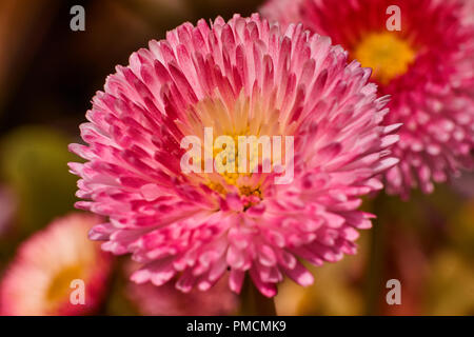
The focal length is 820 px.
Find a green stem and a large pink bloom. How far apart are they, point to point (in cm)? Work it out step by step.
Green stem: pixel (255, 301), depth ≈ 10.4 cm
Large pink bloom: pixel (235, 204), depth ≈ 9.5 cm
Gap in the image plane ≈ 1.3 cm
Depth gap = 10.4 − 9.5 = 0.9 cm
Total distance = √(gap in the image plane² + depth gap²) = √(1.3² + 0.9²) = 1.6 cm
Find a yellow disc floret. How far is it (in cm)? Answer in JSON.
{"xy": [384, 55], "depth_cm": 13.8}
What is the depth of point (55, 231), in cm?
16.5
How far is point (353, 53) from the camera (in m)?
0.136
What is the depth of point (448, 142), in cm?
12.0
